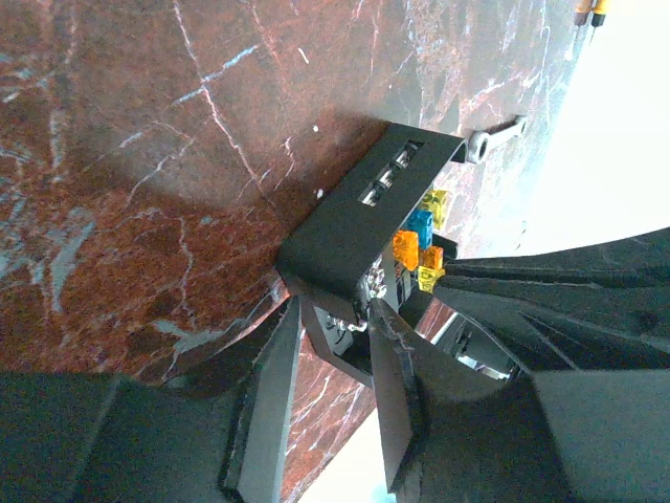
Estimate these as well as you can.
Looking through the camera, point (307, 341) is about 18.5cm away.
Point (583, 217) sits 64.7cm from the camera.
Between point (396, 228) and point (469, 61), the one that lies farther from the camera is point (469, 61).
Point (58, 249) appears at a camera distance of 8.1cm.
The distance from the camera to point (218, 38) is 9.3cm.
